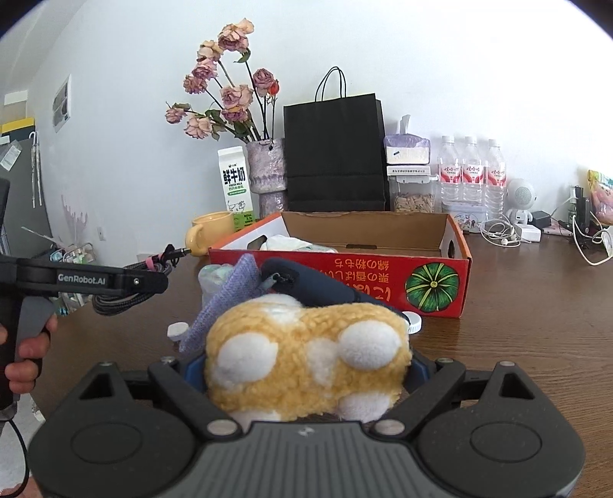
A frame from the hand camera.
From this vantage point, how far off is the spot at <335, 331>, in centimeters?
It's roughly 10.4 cm from the lens.

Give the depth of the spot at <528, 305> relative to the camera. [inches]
11.1 in or so.

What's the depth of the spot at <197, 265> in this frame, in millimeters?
Approximately 541 mm.

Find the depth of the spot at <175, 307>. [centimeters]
38.3 cm, roughly.

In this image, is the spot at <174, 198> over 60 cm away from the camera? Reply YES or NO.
YES

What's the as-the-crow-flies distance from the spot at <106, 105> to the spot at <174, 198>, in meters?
That's roughly 0.760 m.

